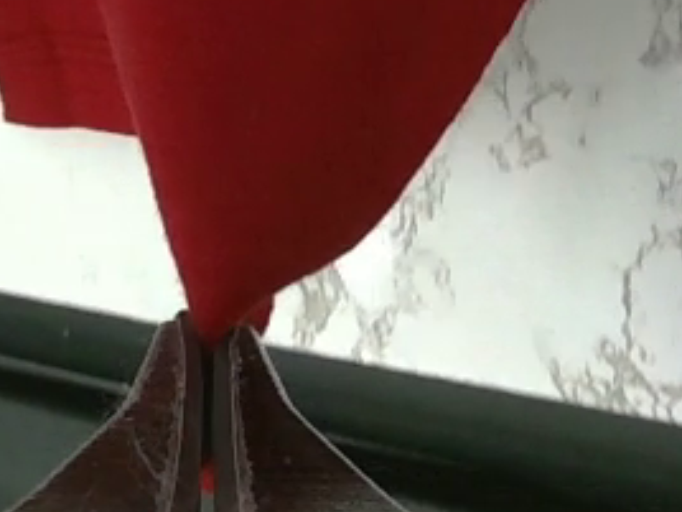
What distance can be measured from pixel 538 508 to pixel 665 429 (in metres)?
0.040

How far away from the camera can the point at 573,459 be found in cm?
25.0

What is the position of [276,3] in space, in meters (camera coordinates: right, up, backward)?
(-0.012, 0.045, -0.175)

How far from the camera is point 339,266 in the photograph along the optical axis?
25.0cm

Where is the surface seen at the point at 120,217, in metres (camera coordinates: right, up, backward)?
(-0.061, 0.011, -0.269)

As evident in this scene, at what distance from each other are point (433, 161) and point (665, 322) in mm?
61

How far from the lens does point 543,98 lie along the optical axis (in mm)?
217

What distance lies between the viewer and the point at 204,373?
0.393ft

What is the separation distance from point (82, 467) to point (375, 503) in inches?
1.06

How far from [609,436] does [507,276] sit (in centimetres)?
4.6

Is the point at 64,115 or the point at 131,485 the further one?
the point at 64,115

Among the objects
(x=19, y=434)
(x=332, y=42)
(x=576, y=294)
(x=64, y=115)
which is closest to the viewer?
(x=332, y=42)

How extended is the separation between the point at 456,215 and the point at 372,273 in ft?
0.088

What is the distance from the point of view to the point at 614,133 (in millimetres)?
215

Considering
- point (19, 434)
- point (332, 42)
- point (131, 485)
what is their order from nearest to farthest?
point (131, 485) < point (332, 42) < point (19, 434)

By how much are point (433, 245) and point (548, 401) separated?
0.046m

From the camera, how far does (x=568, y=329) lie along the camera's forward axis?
23.6cm

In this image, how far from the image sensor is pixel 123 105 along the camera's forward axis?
253mm

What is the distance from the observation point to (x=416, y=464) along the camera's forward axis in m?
0.267

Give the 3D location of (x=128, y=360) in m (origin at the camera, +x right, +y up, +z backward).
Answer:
(-0.063, -0.031, -0.289)

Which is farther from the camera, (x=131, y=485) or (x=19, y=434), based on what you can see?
(x=19, y=434)

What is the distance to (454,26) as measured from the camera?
0.632 feet

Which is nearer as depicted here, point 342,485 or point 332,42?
point 342,485
